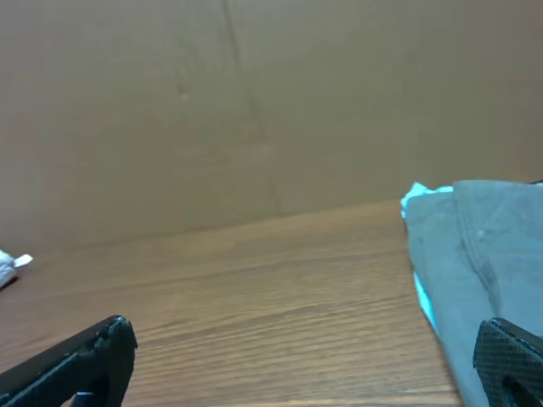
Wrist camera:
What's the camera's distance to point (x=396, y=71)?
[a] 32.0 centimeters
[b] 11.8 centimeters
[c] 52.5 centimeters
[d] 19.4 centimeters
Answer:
[c]
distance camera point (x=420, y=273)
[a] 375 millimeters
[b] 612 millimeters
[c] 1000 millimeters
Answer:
[a]
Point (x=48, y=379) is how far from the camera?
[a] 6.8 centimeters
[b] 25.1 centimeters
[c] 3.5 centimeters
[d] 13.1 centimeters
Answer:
[a]
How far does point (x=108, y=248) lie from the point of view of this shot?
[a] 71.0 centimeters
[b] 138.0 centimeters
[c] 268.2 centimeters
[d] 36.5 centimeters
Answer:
[a]
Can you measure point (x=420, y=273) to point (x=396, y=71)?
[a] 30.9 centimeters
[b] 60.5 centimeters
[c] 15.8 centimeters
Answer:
[a]
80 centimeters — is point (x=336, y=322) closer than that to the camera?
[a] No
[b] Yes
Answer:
[b]
